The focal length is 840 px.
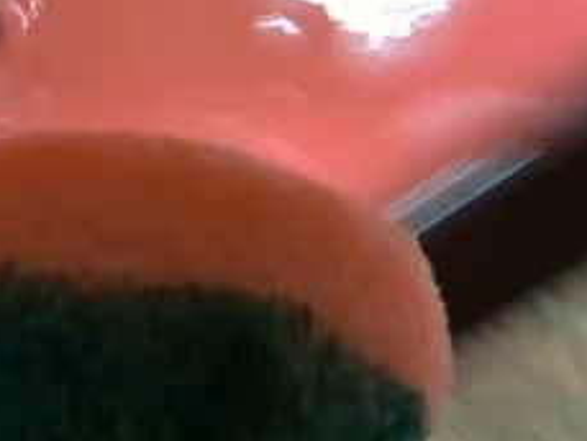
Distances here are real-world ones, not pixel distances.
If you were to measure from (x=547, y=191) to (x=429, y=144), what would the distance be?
0.081 ft

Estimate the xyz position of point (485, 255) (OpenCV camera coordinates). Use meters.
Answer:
(0.038, 0.007, 0.185)

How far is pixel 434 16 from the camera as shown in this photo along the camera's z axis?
16.5 centimetres

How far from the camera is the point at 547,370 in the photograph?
22.6cm

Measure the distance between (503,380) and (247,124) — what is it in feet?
0.335

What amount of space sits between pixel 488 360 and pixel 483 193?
0.175 ft

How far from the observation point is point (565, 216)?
6.89 inches

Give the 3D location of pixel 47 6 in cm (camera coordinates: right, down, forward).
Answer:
(-4.6, -4.0, 15.0)

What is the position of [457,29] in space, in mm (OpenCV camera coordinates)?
(29, -36, 167)

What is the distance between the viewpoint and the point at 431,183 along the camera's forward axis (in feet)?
0.604

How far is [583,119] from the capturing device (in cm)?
18.1

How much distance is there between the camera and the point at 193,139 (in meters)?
0.169

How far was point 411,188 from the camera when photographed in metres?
0.184

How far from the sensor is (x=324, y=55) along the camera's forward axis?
0.165 m

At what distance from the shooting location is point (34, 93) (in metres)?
0.159
